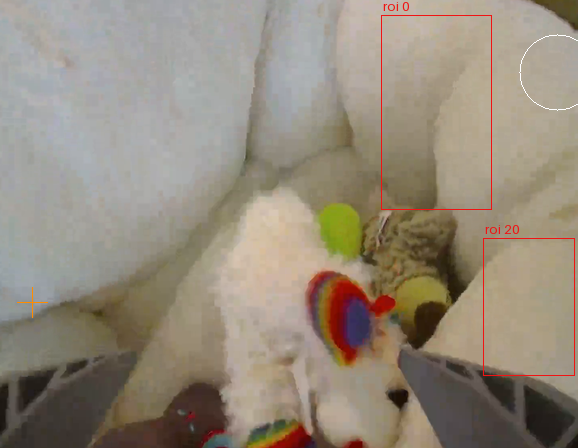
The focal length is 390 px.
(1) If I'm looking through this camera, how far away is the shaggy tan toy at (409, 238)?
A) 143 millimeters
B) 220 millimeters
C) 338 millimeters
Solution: B)
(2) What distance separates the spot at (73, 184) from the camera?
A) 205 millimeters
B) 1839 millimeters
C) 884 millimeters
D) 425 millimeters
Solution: A)
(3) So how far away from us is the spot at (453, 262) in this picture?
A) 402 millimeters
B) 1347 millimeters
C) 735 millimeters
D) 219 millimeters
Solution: D)
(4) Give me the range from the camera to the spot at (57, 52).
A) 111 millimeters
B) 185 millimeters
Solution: B)
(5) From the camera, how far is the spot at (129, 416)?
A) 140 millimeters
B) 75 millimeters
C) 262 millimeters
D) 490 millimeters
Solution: C)
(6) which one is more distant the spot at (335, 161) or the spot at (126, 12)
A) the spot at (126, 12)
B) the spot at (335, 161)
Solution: B)
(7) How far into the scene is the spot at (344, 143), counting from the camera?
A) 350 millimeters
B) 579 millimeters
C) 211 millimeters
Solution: A)
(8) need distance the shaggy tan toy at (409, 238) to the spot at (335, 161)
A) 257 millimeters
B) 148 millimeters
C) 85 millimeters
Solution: B)
